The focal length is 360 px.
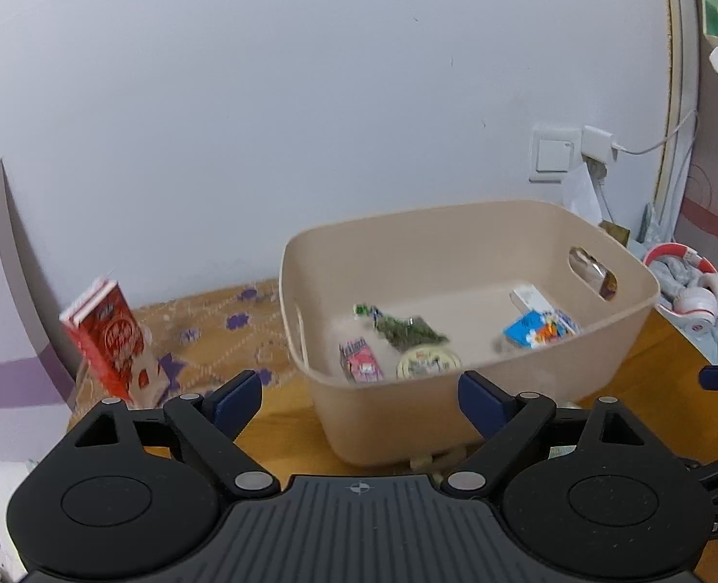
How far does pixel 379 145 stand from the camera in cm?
43.8

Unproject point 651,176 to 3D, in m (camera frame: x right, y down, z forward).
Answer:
(0.630, -0.245, 0.553)

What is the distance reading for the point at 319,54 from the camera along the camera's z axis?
0.36 meters

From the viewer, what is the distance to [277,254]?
494 mm

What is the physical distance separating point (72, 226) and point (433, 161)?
528 millimetres

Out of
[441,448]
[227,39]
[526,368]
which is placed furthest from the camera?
[227,39]

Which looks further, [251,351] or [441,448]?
[251,351]

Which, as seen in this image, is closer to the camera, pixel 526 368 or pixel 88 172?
pixel 526 368

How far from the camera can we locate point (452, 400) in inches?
7.87

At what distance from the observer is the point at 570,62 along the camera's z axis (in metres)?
0.40

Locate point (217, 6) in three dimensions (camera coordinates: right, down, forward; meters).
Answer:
(-0.164, -0.328, 0.293)

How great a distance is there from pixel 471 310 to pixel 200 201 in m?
0.36

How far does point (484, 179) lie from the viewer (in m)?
0.49

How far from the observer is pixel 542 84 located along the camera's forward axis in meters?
0.42

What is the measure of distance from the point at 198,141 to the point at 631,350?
57.0cm

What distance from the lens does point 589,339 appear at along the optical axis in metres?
0.20

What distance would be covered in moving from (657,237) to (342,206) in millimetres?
682

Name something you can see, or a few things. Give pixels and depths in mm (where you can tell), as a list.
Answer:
- blue tissue pack [538, 331]: 285 mm
- green wrapper [408, 329]: 330 mm
- round balm tin [427, 365]
- beige plastic bin [459, 224]: 371 mm
- white box [531, 299]: 383 mm
- patterned cloth [216, 331]: 414 mm
